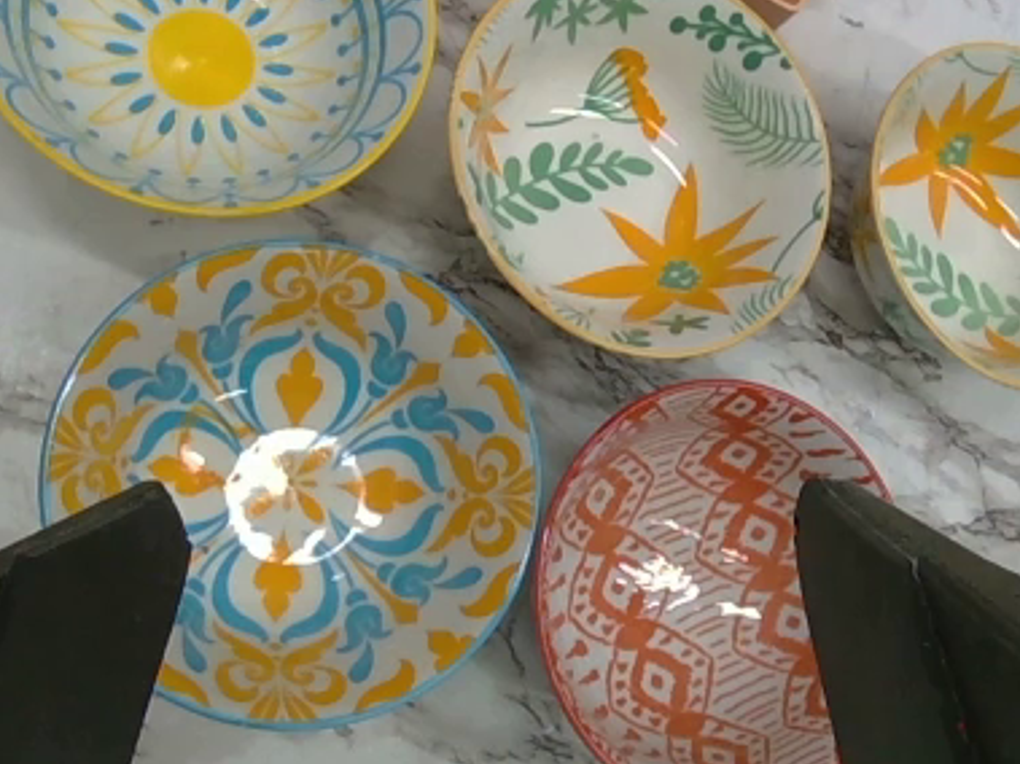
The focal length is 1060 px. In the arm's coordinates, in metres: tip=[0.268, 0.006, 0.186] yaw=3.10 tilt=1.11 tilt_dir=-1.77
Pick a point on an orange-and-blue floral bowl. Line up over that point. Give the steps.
Orange-and-blue floral bowl: at (329, 418)
Spot straight below the gripper: (332, 552)
Gap right in the image ≈ -0.003 m
Gap up in the image ≈ 0.039 m
Image right, in the arm's axes = (cos(yaw), sin(yaw)) = (cos(3.10), sin(3.10)) = (-0.999, 0.042)
Image up, in the arm's axes = (-sin(yaw), cos(yaw)) = (-0.042, -0.999)
Move = gap right * image right + gap up * image up = -0.003 * (-0.999, 0.042) + 0.039 * (-0.042, -0.999) = (0.001, -0.039) m
Goal = tip + move = (0.268, 0.006) + (0.001, -0.039) = (0.269, -0.033) m
Length of the move = sqrt(0.001^2 + (-0.039)^2) = 0.039 m
Lined up to begin with (within 0.02 m)? 0.039 >= 0.02, so no
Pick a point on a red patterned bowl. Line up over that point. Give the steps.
Red patterned bowl: at (671, 612)
Spot straight below the gripper: (332, 552)
Gap right in the image ≈ 0.107 m
Gap up in the image ≈ -0.018 m
Image right, in the arm's axes = (cos(yaw), sin(yaw)) = (cos(3.10), sin(3.10)) = (-0.999, 0.042)
Image up, in the arm's axes = (-sin(yaw), cos(yaw)) = (-0.042, -0.999)
Move = gap right * image right + gap up * image up = 0.107 * (-0.999, 0.042) + (-0.018) * (-0.042, -0.999) = (-0.106, 0.022) m
Goal = tip + move = (0.268, 0.006) + (-0.106, 0.022) = (0.162, 0.028) m
Length of the move = sqrt((-0.106)^2 + 0.022^2) = 0.108 m
Lined up to begin with (within 0.02 m)? 0.108 >= 0.02, so no
